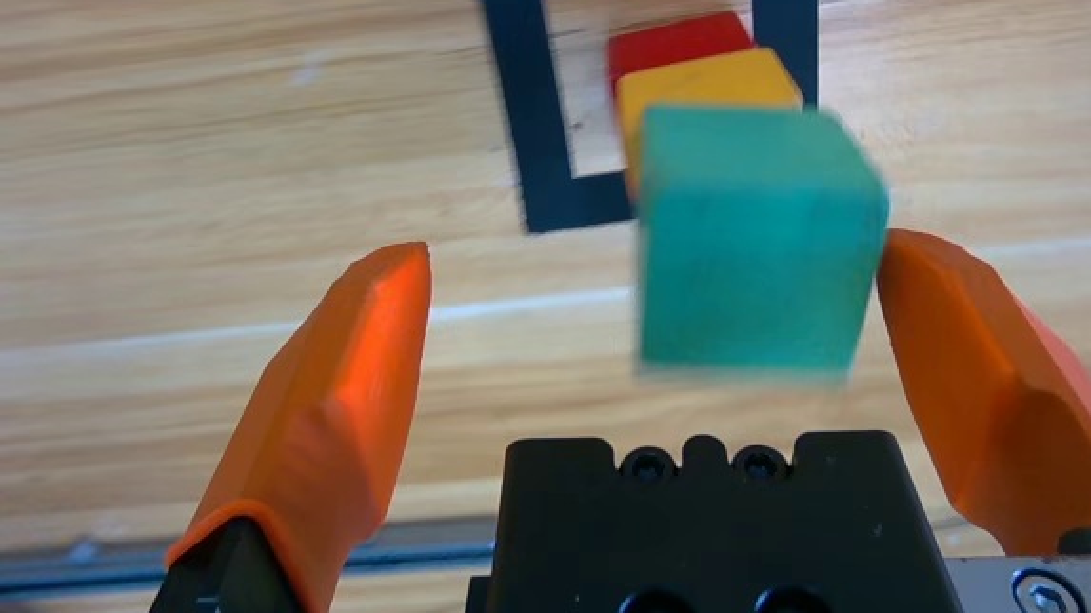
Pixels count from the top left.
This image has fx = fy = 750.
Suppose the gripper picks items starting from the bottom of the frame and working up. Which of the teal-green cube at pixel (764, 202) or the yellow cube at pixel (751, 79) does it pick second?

the yellow cube

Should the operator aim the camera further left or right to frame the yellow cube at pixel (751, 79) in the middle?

right

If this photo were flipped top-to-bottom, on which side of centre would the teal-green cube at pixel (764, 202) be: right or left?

right

